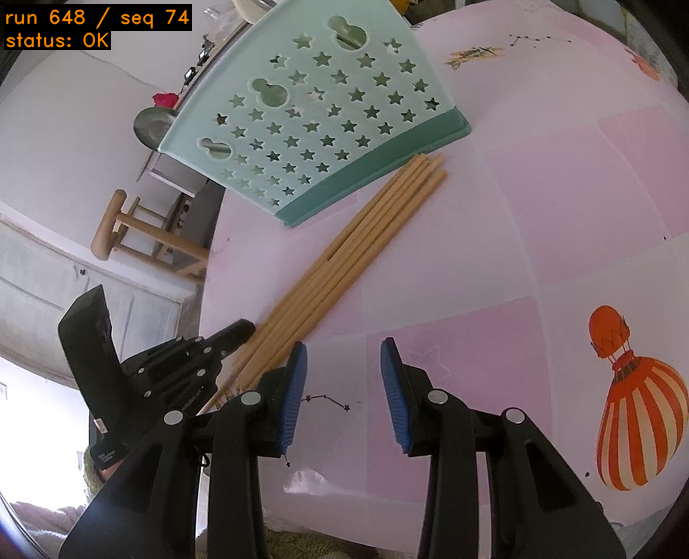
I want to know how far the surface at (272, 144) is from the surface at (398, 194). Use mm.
93 mm
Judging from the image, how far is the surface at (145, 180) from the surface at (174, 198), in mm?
291 mm
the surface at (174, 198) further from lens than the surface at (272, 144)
Yep
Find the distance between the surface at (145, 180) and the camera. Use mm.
1464 mm
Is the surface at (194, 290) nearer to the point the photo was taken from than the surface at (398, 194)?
Nope
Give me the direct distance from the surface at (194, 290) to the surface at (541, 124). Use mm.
1995 mm
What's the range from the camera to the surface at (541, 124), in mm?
113 mm
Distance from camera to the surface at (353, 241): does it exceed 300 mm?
Nope
